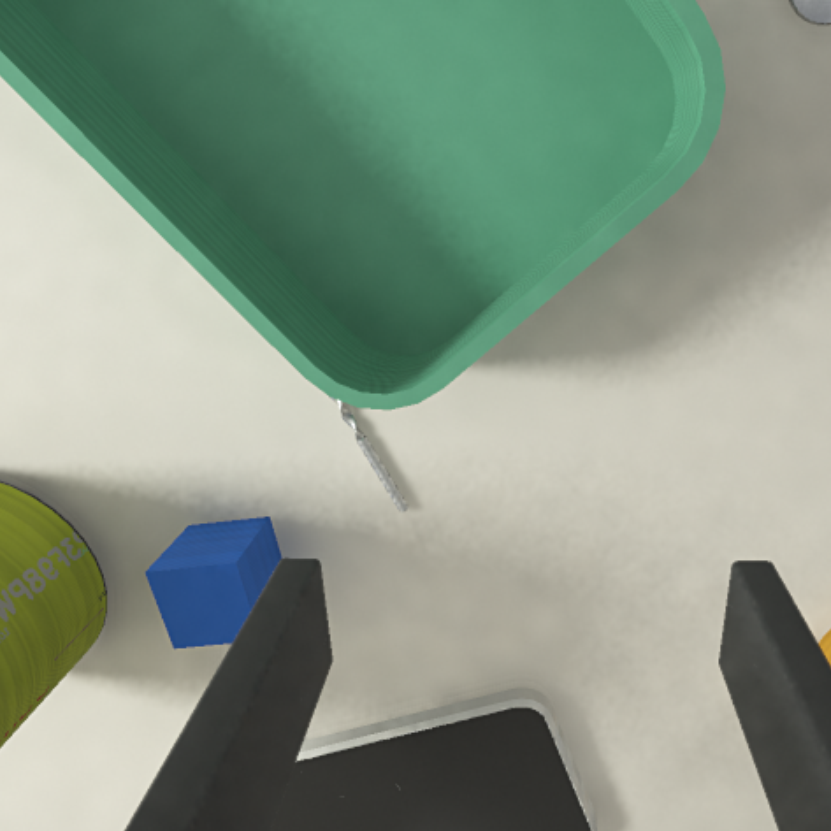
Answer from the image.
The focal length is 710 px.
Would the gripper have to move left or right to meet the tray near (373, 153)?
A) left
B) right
A

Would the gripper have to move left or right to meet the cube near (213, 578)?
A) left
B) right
A

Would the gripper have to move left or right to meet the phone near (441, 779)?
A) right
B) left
B

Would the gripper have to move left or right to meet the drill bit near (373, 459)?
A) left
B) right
A

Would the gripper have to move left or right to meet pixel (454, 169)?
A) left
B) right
A

